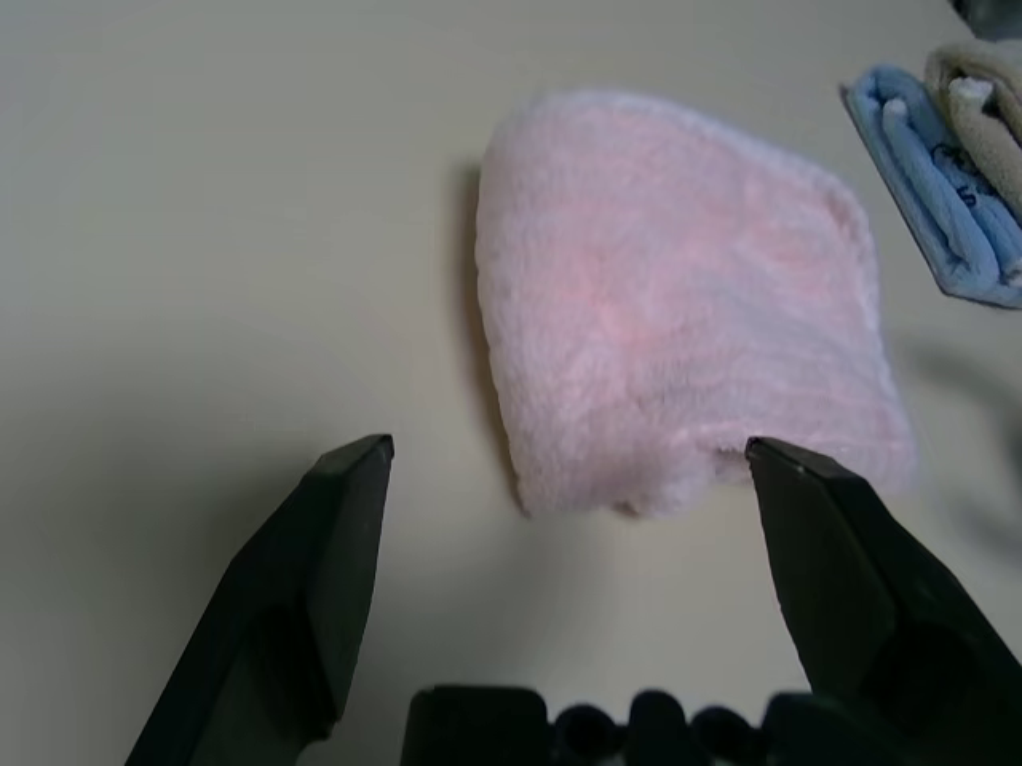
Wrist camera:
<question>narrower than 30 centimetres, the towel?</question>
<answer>Yes</answer>
